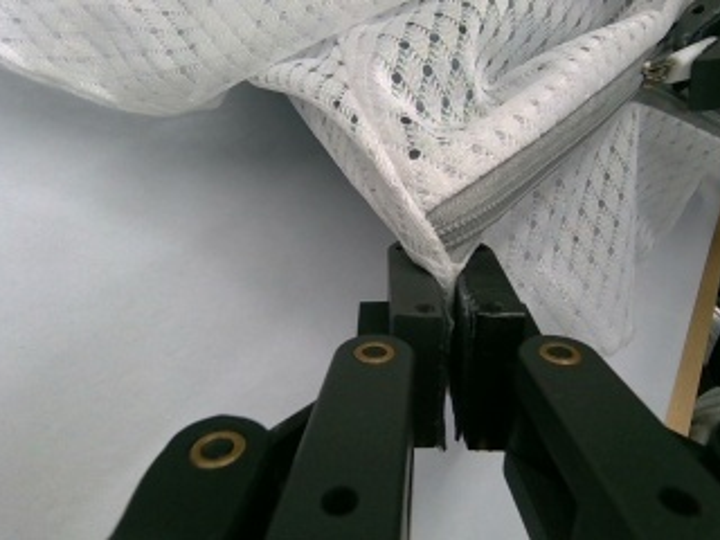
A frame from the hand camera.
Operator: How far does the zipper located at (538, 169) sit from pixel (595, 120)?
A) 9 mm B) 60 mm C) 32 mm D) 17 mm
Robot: C) 32 mm
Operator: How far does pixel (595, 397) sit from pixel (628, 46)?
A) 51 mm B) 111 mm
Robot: B) 111 mm
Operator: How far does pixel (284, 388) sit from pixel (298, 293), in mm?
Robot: 31 mm
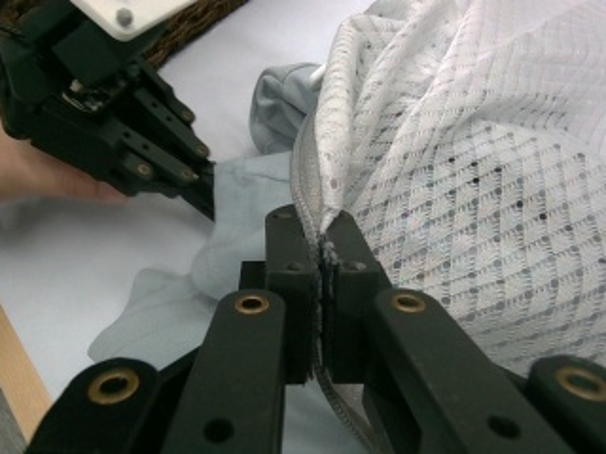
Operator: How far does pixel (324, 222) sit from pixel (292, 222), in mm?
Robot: 9 mm
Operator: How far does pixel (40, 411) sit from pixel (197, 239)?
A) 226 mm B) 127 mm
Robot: B) 127 mm
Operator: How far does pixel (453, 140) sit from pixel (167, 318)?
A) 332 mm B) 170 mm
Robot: B) 170 mm
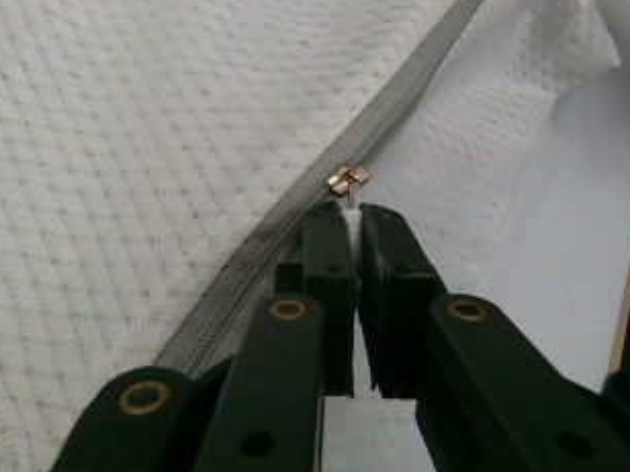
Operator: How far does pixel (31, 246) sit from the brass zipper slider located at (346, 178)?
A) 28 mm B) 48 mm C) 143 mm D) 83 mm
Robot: D) 83 mm
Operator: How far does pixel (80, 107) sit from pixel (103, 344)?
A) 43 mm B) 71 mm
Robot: B) 71 mm
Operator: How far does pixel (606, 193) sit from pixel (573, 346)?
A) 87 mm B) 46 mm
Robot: A) 87 mm
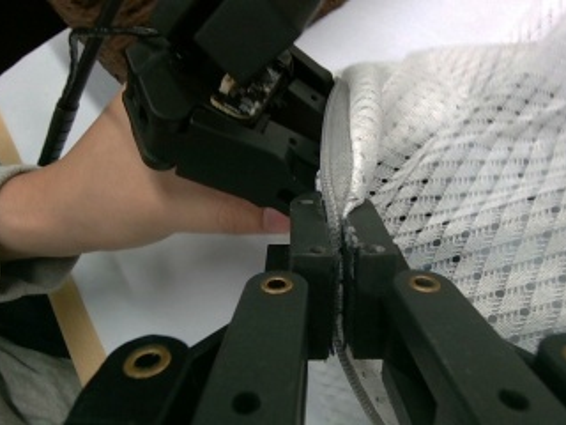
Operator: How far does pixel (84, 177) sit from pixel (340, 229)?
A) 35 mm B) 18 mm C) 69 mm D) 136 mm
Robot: D) 136 mm
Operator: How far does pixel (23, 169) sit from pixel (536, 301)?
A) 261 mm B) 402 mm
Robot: A) 261 mm
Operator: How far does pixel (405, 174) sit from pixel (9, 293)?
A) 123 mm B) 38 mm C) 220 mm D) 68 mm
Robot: C) 220 mm
